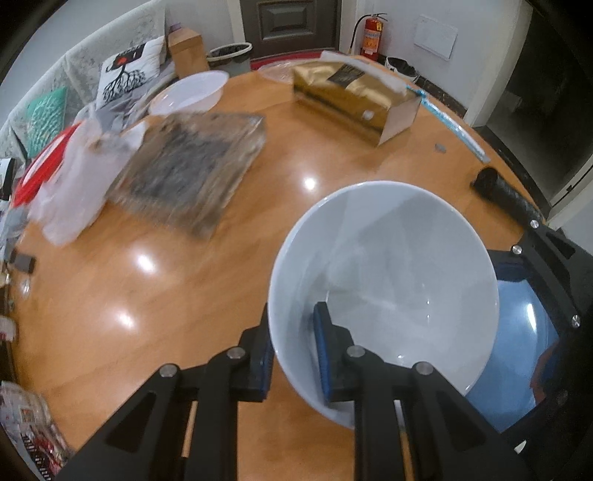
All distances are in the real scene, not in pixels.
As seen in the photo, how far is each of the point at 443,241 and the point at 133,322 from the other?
0.267 m

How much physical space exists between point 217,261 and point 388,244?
0.146 m

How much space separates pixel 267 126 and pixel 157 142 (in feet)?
0.491

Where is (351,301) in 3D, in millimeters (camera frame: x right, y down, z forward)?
(36, 33, 141)

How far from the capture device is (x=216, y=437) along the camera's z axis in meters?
0.042

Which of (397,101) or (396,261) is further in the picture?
(397,101)

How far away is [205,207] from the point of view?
17.7 cm

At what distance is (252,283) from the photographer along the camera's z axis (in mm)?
190

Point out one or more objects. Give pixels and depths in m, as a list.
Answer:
- white bowl (386,281): 0.139 m
- wooden table (148,296): 0.186 m

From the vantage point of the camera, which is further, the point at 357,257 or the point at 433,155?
the point at 433,155

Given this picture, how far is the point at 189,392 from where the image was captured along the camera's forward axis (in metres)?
0.063

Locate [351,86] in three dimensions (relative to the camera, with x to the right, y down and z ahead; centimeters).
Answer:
(6.6, -19.1, 20.9)

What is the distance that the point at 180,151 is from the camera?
0.248 metres

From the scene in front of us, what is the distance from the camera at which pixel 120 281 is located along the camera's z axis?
0.630ft

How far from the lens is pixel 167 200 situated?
0.219 metres

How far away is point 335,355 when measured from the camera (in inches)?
3.13

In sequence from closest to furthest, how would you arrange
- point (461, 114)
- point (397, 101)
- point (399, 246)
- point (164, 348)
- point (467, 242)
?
point (467, 242) → point (399, 246) → point (164, 348) → point (397, 101) → point (461, 114)

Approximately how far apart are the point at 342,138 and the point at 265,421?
31.5 centimetres
